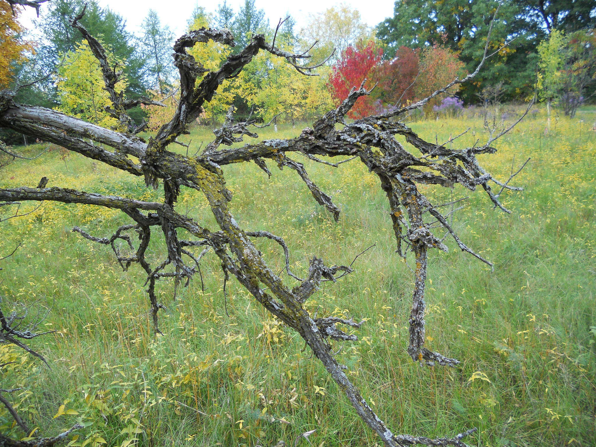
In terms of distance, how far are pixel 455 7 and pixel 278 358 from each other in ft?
120

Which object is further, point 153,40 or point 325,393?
point 153,40

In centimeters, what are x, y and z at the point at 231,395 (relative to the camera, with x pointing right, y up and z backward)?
(-55, -142, -263)

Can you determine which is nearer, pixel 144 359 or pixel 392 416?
pixel 392 416

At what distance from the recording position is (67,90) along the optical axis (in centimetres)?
1255

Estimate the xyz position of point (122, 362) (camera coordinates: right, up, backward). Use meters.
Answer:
(-1.66, -1.31, -3.01)

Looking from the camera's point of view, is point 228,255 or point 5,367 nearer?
point 228,255

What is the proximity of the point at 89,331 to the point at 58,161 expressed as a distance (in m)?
16.5

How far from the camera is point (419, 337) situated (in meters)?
0.96

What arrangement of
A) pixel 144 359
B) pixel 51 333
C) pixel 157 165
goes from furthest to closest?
pixel 51 333
pixel 144 359
pixel 157 165

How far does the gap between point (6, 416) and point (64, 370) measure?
46cm

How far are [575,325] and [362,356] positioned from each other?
221 centimetres

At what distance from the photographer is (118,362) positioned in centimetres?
297

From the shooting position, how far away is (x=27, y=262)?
5191 mm

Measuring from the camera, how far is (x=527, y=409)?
2508 millimetres

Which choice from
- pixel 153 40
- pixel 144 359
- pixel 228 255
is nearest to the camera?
pixel 228 255

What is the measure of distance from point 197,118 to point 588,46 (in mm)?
20783

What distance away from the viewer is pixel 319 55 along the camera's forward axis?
31453 mm

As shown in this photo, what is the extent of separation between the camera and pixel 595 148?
845 cm

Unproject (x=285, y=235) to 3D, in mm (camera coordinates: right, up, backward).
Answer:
(-216, -211, -5441)

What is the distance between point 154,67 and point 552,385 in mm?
34216

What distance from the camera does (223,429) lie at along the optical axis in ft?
7.94

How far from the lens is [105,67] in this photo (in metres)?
1.79
